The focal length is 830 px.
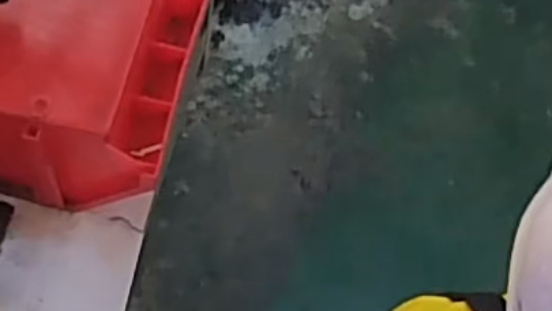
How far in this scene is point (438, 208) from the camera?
1.507 metres

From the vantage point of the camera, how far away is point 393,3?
170.3 centimetres

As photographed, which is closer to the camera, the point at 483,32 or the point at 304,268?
the point at 304,268

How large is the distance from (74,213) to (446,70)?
1.174 meters

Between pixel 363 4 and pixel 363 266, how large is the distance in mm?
555

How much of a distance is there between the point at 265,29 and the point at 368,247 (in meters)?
0.482

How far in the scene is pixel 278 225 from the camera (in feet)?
4.809

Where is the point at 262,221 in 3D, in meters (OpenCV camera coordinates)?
(-0.024, 0.116, 1.465)

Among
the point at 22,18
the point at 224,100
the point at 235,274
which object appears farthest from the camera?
the point at 224,100

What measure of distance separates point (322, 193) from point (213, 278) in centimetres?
25.9

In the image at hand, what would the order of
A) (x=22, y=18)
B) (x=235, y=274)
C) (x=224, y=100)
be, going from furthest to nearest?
(x=224, y=100) > (x=235, y=274) > (x=22, y=18)

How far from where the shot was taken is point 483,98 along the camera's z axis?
1.618 meters

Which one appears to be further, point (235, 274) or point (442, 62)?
point (442, 62)

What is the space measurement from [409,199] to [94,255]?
1015 mm

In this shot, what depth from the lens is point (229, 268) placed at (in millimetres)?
1412

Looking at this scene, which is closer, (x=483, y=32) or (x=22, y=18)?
(x=22, y=18)

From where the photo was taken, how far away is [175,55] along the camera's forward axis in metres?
0.552

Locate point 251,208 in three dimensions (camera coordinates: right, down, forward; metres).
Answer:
(-0.044, 0.092, 1.474)

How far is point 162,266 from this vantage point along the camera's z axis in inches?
54.61

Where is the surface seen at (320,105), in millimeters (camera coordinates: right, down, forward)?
(83, -93, 1572)

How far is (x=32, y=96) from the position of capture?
483mm

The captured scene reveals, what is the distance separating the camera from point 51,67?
49.4 centimetres

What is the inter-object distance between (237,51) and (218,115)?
6.00 inches
